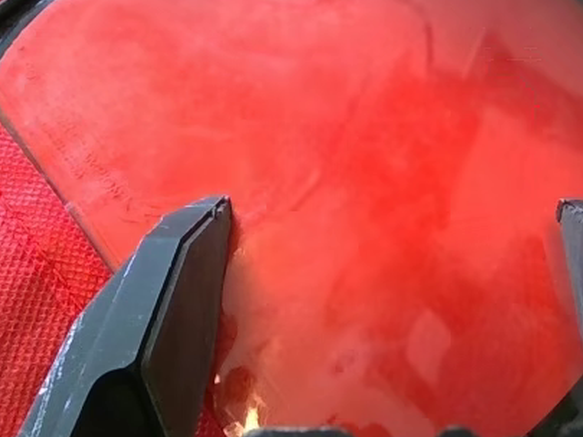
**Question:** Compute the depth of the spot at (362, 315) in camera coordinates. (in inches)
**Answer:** Depth: 4.8 inches.

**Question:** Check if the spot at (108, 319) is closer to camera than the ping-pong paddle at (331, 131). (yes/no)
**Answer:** yes

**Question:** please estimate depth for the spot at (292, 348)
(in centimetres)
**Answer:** Approximately 11.8 centimetres.

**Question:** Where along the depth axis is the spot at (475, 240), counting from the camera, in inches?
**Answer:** 5.1 inches, roughly.

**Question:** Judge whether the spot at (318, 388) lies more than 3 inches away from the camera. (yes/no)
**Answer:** yes

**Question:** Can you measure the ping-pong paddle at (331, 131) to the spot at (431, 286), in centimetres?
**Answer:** It's about 4.2 centimetres.

